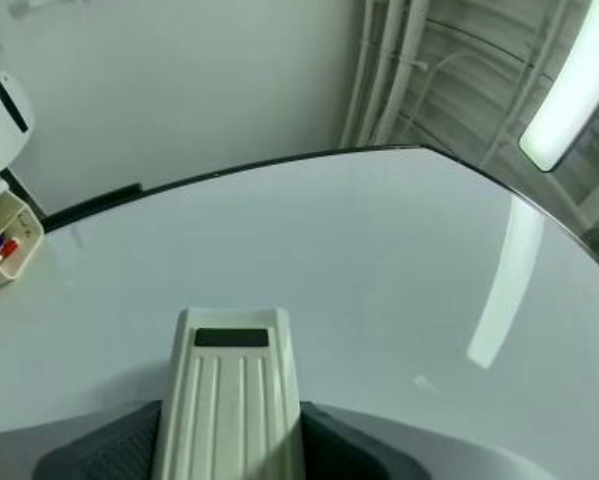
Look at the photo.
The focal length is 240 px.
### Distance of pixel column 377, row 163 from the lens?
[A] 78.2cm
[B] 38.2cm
B

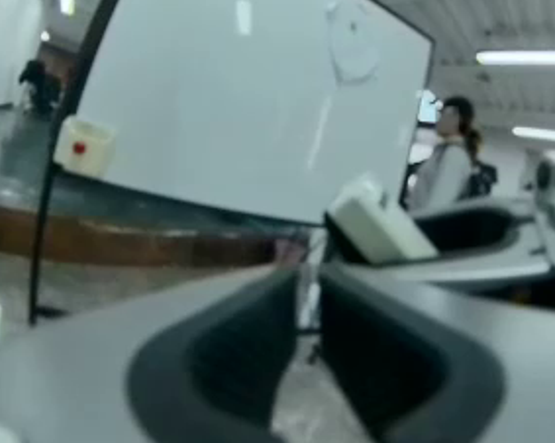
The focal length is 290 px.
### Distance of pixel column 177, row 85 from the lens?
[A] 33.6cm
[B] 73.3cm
B

